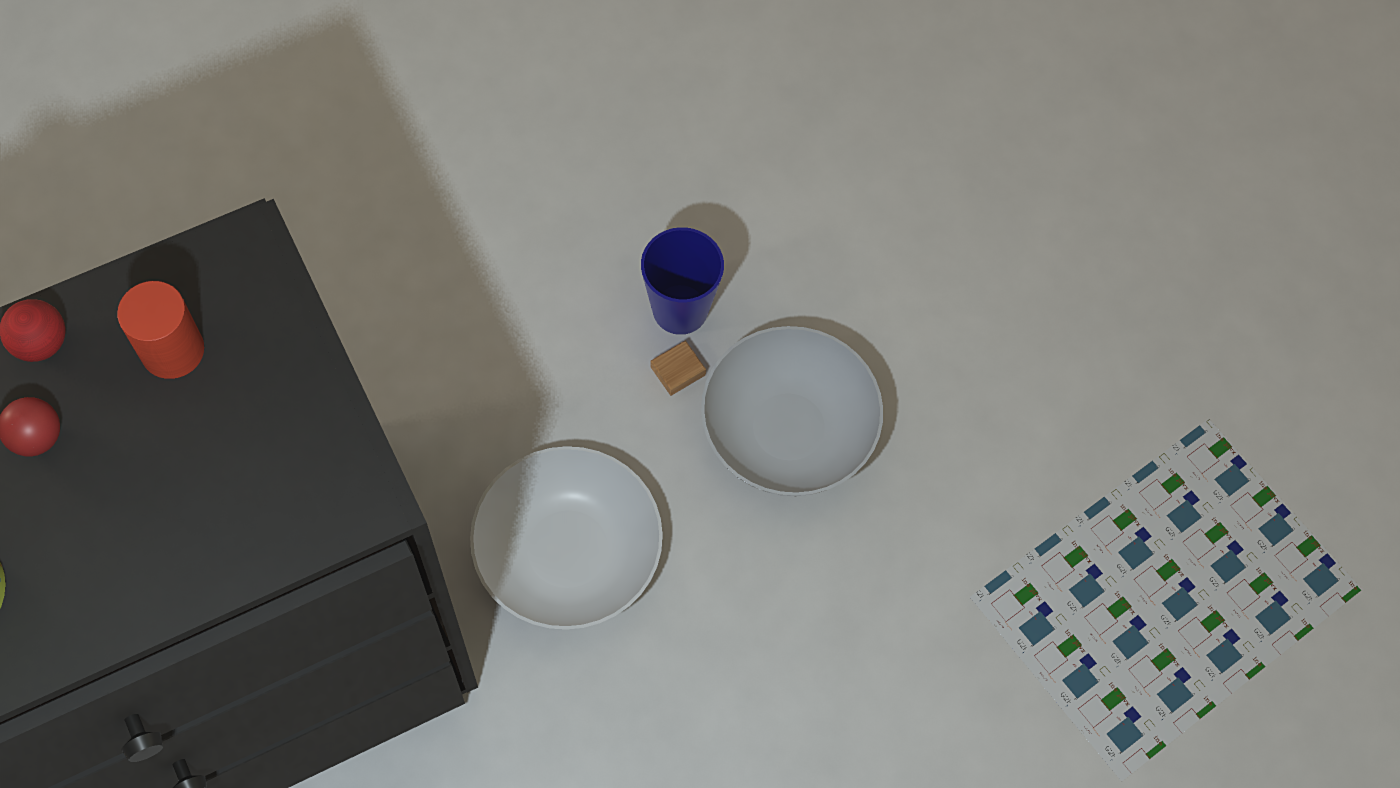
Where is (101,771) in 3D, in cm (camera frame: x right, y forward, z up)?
(-43.3, 141.7, -27.3)

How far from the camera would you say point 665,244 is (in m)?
1.829

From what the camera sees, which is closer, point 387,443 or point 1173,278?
point 387,443

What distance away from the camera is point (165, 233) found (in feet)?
6.258

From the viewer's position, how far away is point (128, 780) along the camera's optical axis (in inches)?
57.69

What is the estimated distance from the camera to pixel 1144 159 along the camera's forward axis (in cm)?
197.0

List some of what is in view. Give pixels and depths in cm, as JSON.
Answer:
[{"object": "bowl", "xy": [566, 537], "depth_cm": 179.7}, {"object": "ball", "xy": [32, 330], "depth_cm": 132.2}]

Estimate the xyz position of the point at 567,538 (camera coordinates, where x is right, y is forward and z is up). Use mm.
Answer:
(-122, 1797, -132)

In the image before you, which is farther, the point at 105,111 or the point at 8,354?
the point at 105,111

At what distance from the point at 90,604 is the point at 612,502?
0.605 metres

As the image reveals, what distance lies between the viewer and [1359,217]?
76.87 inches

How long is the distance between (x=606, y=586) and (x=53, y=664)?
0.604 meters

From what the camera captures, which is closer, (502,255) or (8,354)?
(8,354)

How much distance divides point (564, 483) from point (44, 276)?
54.8 centimetres

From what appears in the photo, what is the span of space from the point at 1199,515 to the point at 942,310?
31.0 cm

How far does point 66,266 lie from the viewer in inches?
74.44

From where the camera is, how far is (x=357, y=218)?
6.298ft

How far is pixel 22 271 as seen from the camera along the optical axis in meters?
1.887
